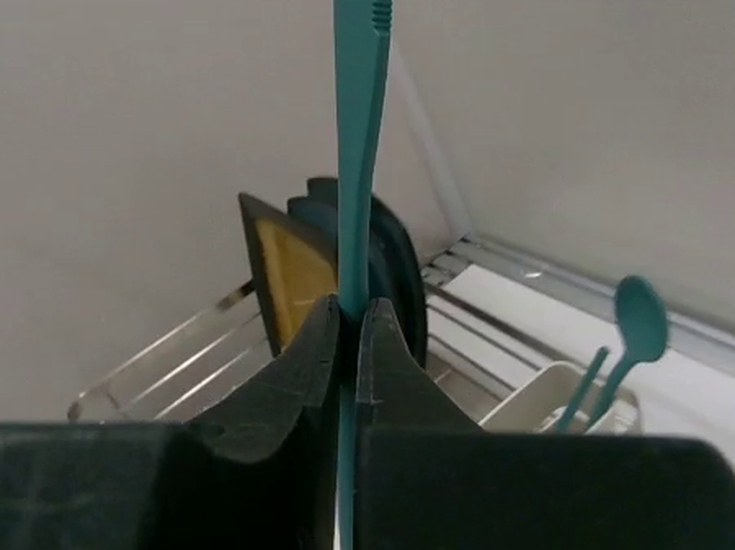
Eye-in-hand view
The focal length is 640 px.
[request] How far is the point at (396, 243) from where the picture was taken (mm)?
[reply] Maybe 477 mm.
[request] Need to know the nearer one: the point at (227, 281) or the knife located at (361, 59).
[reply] Pretty sure it's the knife located at (361, 59).
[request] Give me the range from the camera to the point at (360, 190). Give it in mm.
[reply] About 122 mm from the camera.
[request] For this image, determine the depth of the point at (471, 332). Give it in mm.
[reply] That's 685 mm.
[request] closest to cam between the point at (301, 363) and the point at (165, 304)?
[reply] The point at (301, 363) sits closer.
